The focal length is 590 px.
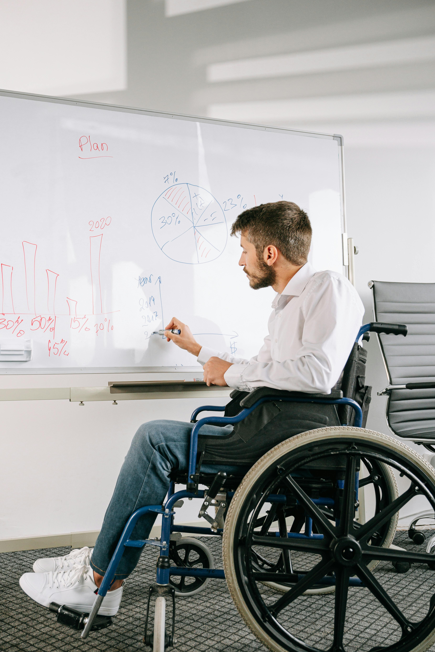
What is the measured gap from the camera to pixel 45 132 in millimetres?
1903

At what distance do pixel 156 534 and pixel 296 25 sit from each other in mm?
2332

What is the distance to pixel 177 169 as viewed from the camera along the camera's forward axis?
6.92 feet

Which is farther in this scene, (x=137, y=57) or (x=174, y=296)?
(x=137, y=57)

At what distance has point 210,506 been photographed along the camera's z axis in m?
2.16

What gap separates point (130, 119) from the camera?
2.03 m

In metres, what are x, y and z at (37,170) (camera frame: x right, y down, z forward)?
(-0.58, -0.50, 1.89)

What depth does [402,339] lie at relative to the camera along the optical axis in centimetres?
250

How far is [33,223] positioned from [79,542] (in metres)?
1.13

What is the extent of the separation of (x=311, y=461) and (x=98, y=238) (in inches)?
43.0

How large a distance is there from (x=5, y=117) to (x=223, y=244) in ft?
2.79

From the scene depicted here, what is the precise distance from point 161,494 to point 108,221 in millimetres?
1017

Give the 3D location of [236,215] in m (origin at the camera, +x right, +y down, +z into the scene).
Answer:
(0.07, -0.41, 2.22)

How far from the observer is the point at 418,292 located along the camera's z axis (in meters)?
2.61

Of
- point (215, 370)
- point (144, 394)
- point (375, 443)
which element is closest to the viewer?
point (375, 443)

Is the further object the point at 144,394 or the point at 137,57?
the point at 137,57

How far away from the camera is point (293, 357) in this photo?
1.38m

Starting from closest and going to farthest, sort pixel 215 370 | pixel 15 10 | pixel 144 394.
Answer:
pixel 215 370
pixel 144 394
pixel 15 10

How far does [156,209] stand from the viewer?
207 centimetres

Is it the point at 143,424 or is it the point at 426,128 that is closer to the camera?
the point at 143,424

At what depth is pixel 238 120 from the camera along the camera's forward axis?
2.66 meters

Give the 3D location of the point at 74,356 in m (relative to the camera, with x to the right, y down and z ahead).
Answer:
(-0.47, 0.10, 1.91)

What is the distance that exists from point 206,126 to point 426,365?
4.33 ft
